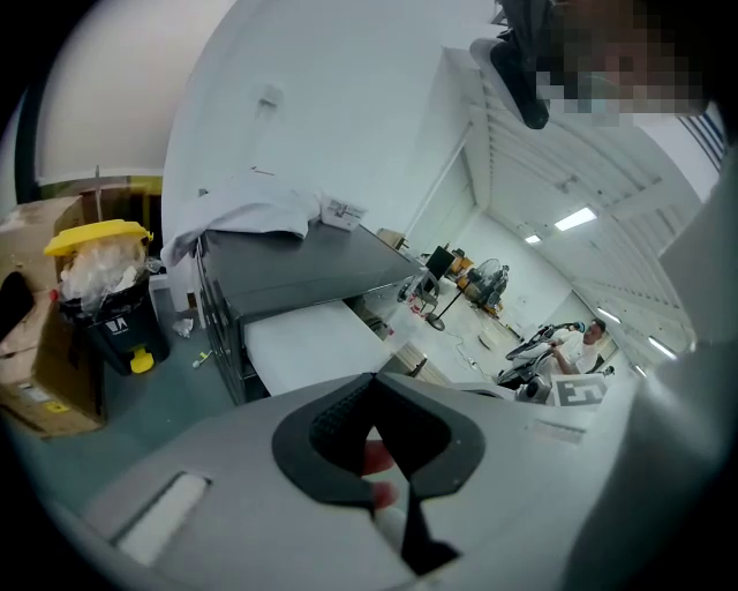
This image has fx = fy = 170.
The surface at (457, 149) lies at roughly 1.60m from the camera.
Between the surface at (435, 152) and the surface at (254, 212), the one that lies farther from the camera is the surface at (435, 152).
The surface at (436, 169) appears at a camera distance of 1.66m.
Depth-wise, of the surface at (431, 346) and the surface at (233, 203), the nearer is the surface at (233, 203).
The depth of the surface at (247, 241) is 0.26m.
